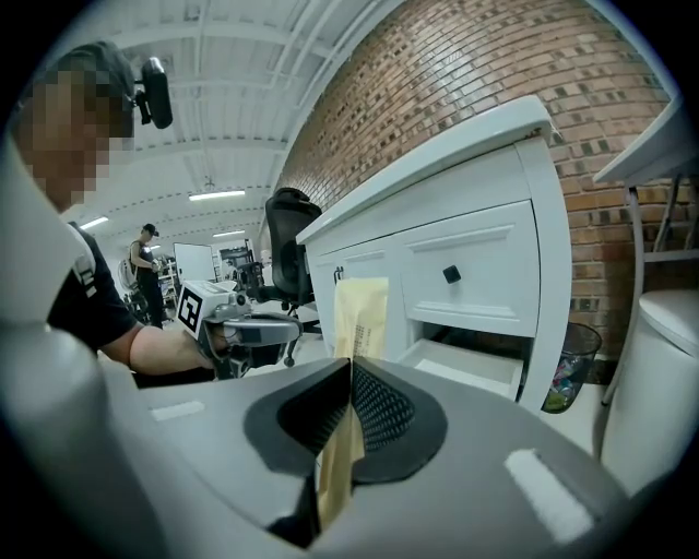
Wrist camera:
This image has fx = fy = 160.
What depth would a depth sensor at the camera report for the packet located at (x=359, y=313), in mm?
approx. 126 millimetres
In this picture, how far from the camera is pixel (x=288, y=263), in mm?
approx. 1043 millimetres
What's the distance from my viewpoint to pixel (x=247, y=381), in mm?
approx. 64 millimetres
